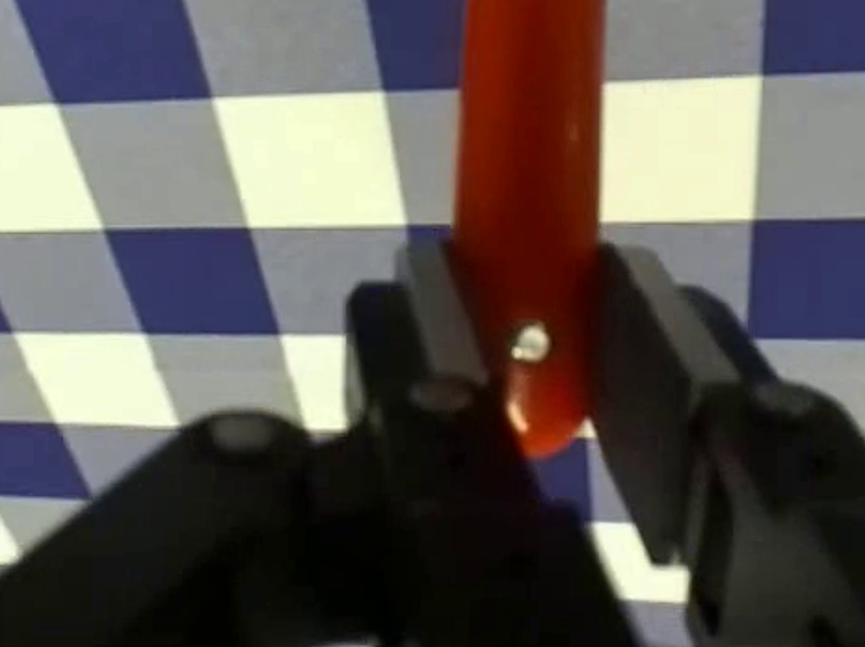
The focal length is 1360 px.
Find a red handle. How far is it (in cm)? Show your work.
Position in the image: (534, 52)
Edge pixels: (464, 80), (601, 83)
Apparent size = √((601 - 464)² + (83 - 80)²) = 137 px
Actual size ≈ 1.6 cm
Depth = focal length · actual size / apparent size = 1360 · 1.6 / 137 = 15.9 cm
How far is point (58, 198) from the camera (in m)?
0.36
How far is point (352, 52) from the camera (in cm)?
31.0
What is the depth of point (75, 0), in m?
0.32
